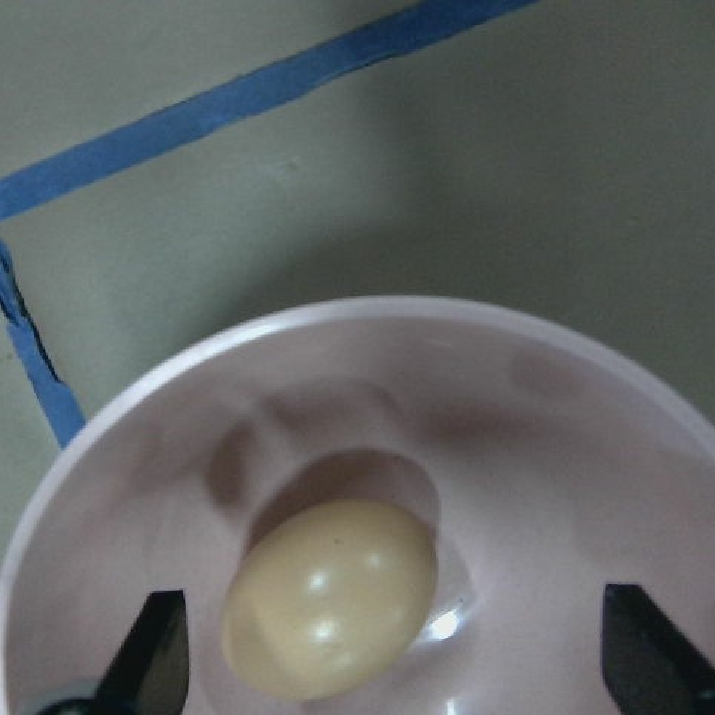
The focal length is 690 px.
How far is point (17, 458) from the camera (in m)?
0.194
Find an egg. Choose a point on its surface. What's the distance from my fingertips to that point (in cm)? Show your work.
Where the fingertips would meet: at (389, 607), depth ~ 16.0 cm
Egg: at (329, 596), depth ~ 15.9 cm
Ahead = object depth - fingertip depth = 15.9 - 16.0 = -0.1 cm
Right of the fingertips ~ -1.4 cm
Down from the fingertips ~ -0.3 cm
Distance = sqrt(ahead**2 + right**2 + down**2) = sqrt((-0.1)**2 + (-1.4)**2 + (-0.3)**2) = 1.4 cm
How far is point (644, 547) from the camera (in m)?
0.156
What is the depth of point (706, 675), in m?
0.111
